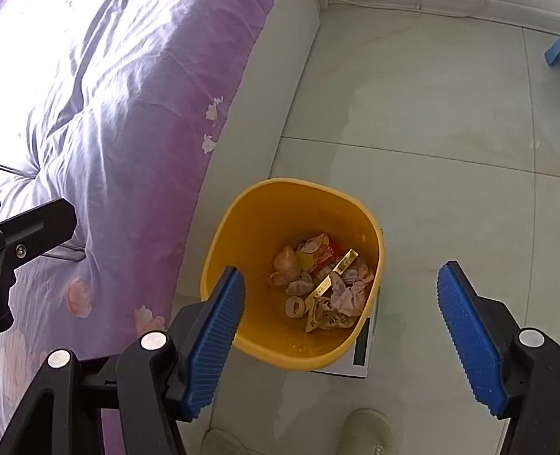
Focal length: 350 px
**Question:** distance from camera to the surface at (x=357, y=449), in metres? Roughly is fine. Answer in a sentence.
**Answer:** Relative to the camera, the surface at (x=357, y=449) sits at a depth of 0.60m.

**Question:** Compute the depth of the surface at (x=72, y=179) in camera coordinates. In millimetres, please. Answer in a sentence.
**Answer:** The distance from the camera to the surface at (x=72, y=179) is 423mm.

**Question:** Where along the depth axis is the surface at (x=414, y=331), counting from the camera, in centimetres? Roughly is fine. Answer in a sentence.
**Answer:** The camera sees the surface at (x=414, y=331) at a depth of 69cm.

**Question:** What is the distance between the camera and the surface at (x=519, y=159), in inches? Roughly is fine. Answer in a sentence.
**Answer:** The distance from the camera to the surface at (x=519, y=159) is 27in.

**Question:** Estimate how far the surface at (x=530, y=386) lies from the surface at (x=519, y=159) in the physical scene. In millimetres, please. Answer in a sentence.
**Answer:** The surface at (x=519, y=159) and the surface at (x=530, y=386) sit about 843mm from each other.

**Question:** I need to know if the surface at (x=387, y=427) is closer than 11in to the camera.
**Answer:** nope

